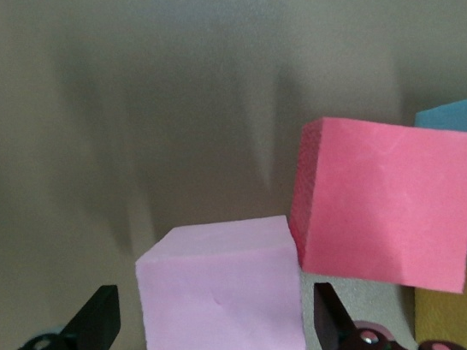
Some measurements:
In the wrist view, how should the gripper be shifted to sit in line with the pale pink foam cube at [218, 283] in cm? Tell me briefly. I'd say 0 cm right and 2 cm up.
